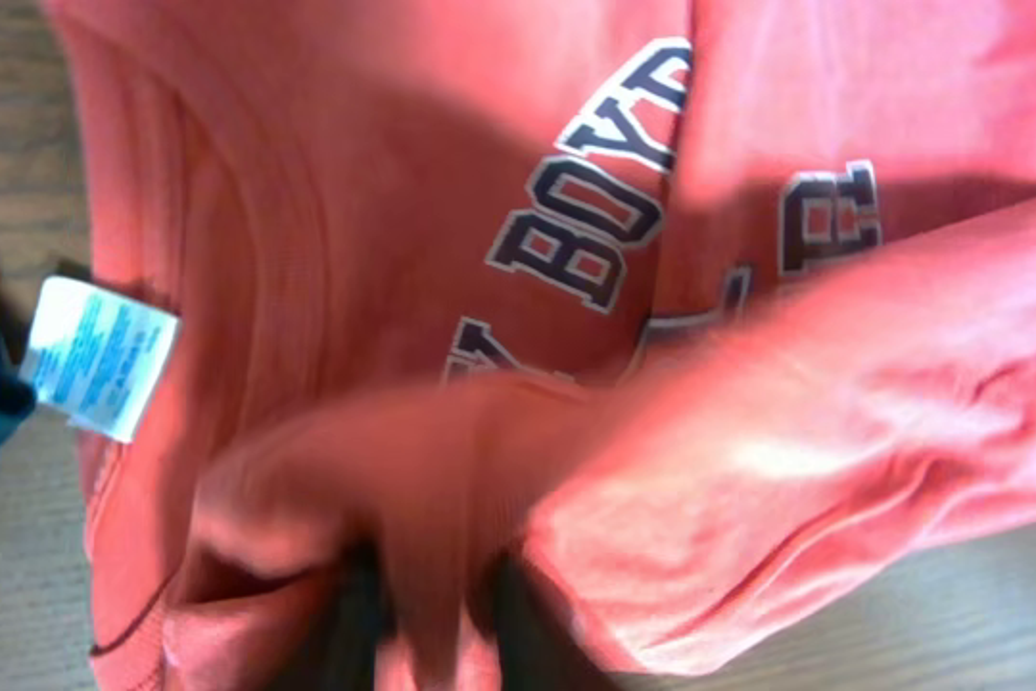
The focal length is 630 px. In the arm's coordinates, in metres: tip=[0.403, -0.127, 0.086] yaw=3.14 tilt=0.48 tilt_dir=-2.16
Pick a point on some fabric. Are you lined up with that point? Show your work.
Fabric: pixel (428, 190)
Going straight down, the gripper lands at: (349, 445)
Offset right in the picture ~ 0.024 m
Offset up in the picture ~ 0.074 m
Picture right, in the arm's axes = (cos(yaw), sin(yaw)) = (cos(3.14), sin(3.14)) = (-1.000, 0.002)
Picture up, in the arm's axes = (-sin(yaw), cos(yaw)) = (-0.002, -1.000)
Move = offset right * picture right + offset up * picture up = 0.024 * (-1.000, 0.002) + 0.074 * (-0.002, -1.000) = (-0.024, -0.074) m
Target = tip + move = (0.403, -0.127) + (-0.024, -0.074) = (0.379, -0.201) m
Length of the move = sqrt((-0.024)**2 + (-0.074)**2) = 0.078 m
Lined up (within 0.02 m)? 0.078 >= 0.02, so no
